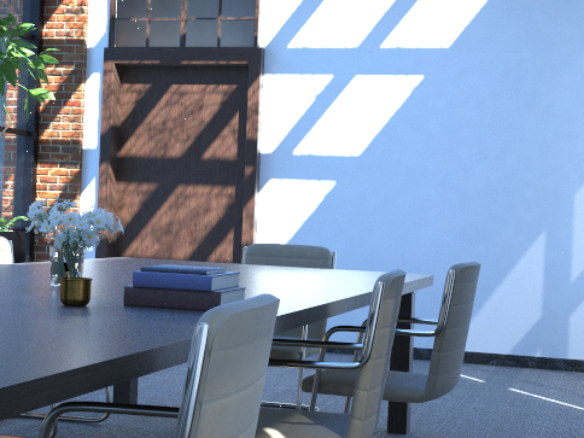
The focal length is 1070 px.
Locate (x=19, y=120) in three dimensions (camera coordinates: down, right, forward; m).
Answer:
(-0.84, -2.30, 9.13)

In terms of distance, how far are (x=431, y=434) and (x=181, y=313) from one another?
2816mm

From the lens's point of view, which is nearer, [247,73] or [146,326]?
[146,326]

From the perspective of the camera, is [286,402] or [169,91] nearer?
[286,402]

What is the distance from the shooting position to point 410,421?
578 centimetres

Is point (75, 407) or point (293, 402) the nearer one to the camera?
point (75, 407)

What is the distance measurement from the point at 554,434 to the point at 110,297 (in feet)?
10.0

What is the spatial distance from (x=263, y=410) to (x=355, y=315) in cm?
479

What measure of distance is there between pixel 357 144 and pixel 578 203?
1.78 metres

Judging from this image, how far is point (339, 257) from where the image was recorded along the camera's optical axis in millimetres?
8541

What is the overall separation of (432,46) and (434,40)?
50 millimetres

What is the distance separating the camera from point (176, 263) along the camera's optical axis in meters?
5.64

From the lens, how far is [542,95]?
26.5ft

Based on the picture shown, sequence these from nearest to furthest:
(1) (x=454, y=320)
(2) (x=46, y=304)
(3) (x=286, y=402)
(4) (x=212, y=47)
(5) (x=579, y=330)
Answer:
(2) (x=46, y=304)
(1) (x=454, y=320)
(3) (x=286, y=402)
(5) (x=579, y=330)
(4) (x=212, y=47)

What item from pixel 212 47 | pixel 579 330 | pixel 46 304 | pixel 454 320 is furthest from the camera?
pixel 212 47

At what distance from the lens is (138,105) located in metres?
9.12

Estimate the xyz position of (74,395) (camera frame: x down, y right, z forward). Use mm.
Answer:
(305, -377, 1866)

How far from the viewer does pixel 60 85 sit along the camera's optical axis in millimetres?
9213

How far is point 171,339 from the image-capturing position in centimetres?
234

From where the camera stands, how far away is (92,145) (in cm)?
918

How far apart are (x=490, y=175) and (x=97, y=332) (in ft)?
20.1

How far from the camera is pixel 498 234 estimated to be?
8174mm

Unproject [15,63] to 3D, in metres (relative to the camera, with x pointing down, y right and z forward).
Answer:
(-1.17, -2.09, 8.13)
